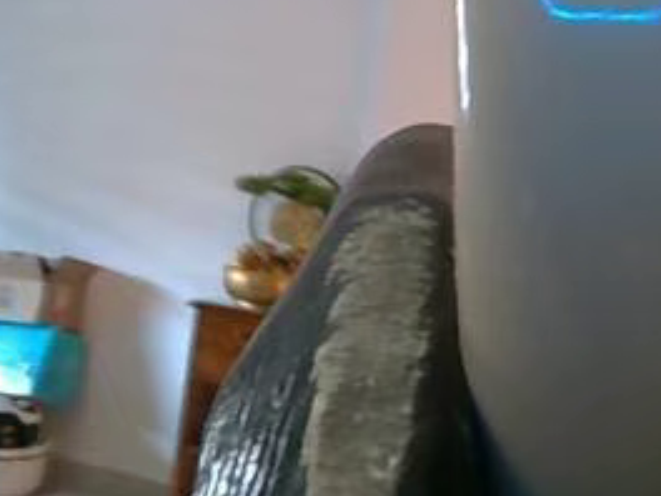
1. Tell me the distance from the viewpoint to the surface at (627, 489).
6.0 cm.
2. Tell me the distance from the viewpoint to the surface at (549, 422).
5.9 cm.
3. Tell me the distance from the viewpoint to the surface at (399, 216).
6.7 cm.
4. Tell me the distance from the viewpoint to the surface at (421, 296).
6.2 cm.
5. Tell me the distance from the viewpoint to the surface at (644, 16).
5.6 cm.
